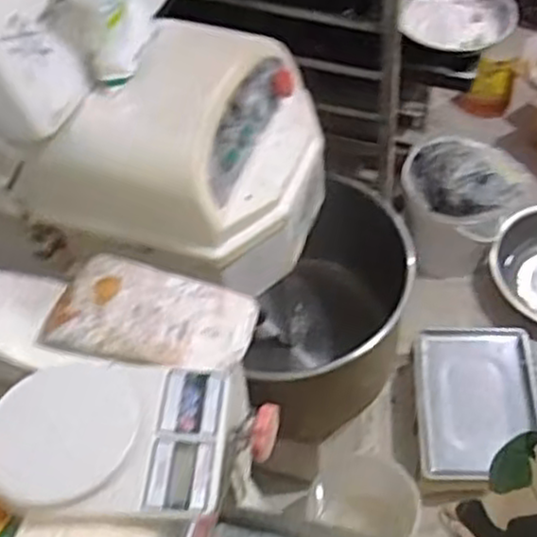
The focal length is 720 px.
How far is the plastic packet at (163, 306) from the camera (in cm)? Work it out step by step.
Edge pixels: (58, 298), (252, 339)
Real size ≈ 22.4 cm
Apparent size = √((252 − 58)² + (339 − 298)²) = 198 px
Depth = focal length × real size / apparent size = 720 × 22.4 / 198 = 81.5 cm
